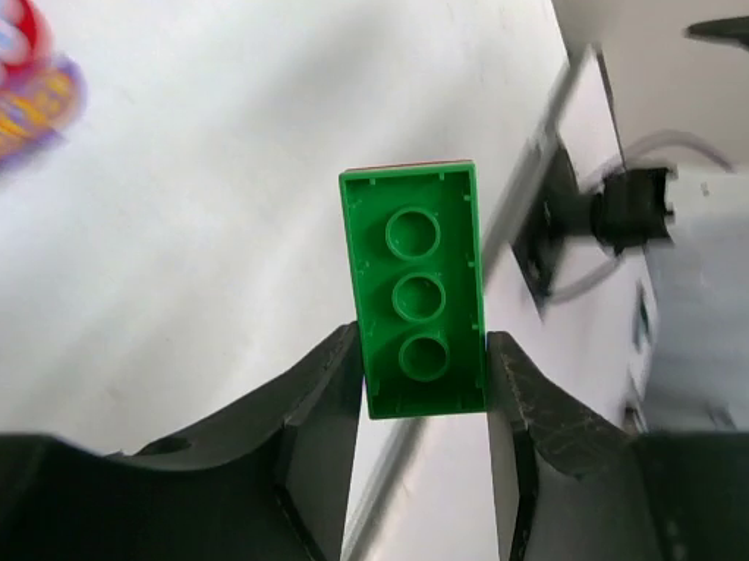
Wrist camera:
Prompt: What is the true length of the green brick, not its size in pixels? Tell me briefly.
Response: 6.2 centimetres or so.

Prompt: I need the width of the green brick. Tell me briefly.
Response: Probably around 3.1 centimetres.

